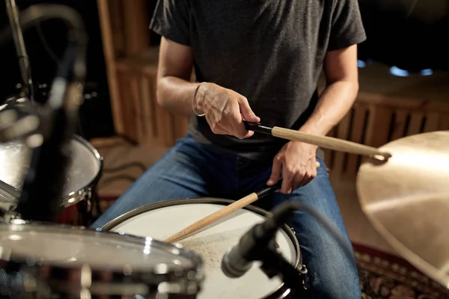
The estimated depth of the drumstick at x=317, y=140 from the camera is 1.290 meters.
